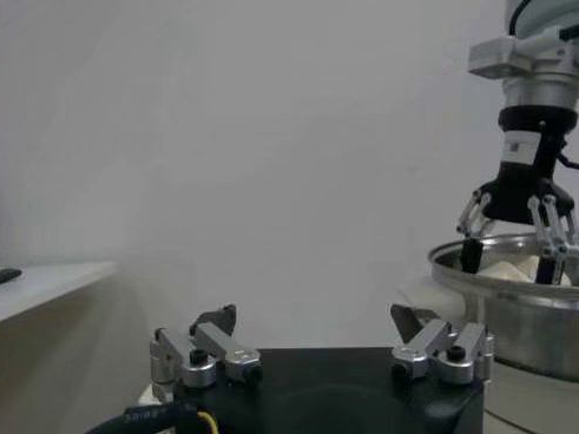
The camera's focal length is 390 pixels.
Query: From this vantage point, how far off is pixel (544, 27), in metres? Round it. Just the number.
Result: 0.35
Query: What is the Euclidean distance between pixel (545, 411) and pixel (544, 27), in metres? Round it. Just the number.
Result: 0.33
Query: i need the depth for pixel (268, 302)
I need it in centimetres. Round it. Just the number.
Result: 70
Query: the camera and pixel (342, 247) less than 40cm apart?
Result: No
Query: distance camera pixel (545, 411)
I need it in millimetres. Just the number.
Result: 297
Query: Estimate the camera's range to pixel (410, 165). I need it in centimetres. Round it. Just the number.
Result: 66
